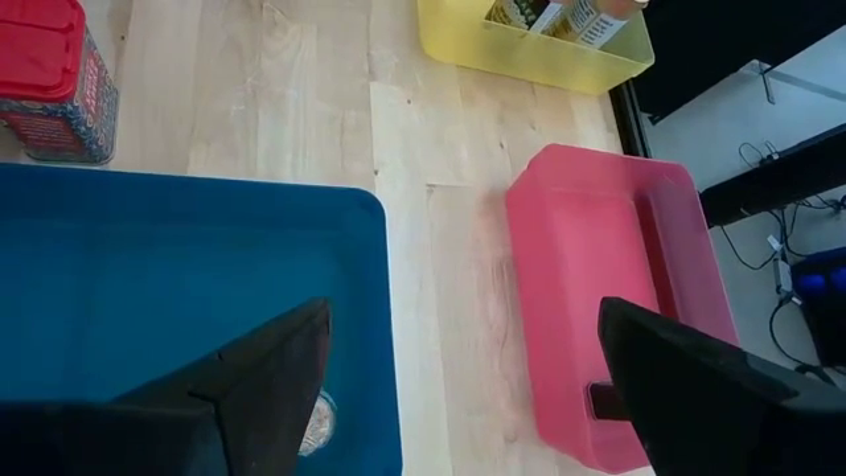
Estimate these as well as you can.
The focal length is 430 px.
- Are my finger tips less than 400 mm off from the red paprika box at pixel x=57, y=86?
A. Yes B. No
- A
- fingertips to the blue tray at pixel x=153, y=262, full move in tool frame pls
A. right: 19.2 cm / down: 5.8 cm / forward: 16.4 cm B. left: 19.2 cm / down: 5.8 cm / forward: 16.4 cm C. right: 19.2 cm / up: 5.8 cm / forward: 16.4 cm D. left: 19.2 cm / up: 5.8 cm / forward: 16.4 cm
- B
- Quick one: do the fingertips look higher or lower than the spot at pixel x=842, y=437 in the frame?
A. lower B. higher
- B
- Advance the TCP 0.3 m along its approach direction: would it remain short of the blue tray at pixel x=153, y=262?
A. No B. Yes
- A
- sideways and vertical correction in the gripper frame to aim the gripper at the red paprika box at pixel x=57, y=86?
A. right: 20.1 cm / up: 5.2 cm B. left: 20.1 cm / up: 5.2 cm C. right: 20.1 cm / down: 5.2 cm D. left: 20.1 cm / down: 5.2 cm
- B
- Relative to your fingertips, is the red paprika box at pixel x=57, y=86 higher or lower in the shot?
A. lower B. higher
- B
